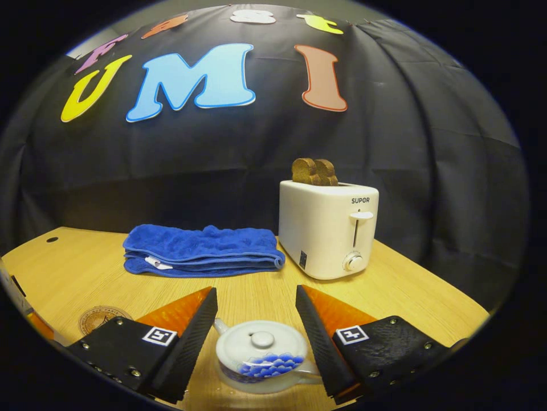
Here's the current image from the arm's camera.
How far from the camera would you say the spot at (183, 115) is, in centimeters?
35.8
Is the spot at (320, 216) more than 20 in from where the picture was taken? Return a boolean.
False
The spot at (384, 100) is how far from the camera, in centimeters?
44.8
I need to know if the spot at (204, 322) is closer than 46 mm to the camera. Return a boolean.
False
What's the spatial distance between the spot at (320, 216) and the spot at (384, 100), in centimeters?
58.3
